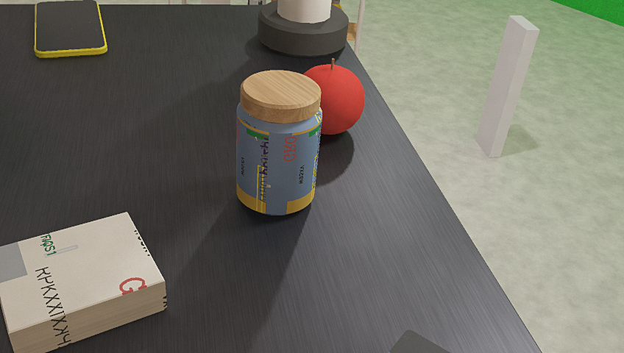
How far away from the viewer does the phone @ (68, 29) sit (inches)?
28.0 inches
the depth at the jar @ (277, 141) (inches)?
16.9 inches
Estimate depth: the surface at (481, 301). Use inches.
16.4 inches
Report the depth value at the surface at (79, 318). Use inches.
14.0 inches
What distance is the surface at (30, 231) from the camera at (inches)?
17.3 inches
